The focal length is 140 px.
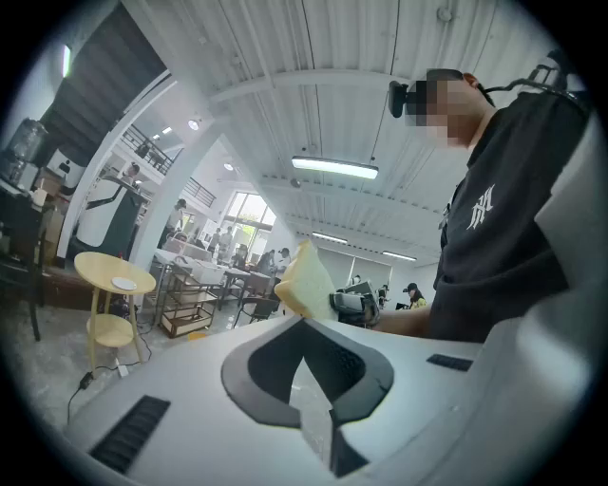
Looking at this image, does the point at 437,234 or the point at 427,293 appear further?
the point at 427,293

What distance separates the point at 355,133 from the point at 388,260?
3706 mm

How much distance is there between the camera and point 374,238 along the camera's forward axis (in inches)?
150.44

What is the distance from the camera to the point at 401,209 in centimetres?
221.7

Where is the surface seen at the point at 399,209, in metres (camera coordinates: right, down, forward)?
(1.664, -0.610, 2.225)

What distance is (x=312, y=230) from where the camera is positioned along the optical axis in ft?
13.90

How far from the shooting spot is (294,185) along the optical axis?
7.161 feet

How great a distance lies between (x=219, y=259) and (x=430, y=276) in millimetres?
6154

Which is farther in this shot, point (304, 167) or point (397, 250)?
point (397, 250)

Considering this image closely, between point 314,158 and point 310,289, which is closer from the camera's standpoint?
point 310,289

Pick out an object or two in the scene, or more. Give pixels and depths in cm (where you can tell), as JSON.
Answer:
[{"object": "round wooden table", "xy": [105, 271]}, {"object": "bread", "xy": [304, 280], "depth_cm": 18.3}, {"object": "small white plate", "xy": [124, 284]}]

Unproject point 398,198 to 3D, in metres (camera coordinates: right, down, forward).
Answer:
(1.627, -0.784, 2.178)

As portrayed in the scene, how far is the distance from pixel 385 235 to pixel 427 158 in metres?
2.67

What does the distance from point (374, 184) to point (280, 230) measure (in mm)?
2953

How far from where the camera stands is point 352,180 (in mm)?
2181

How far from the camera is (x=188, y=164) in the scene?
1256mm

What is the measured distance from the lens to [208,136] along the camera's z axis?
1335 mm

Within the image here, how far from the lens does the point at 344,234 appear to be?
13.169 feet
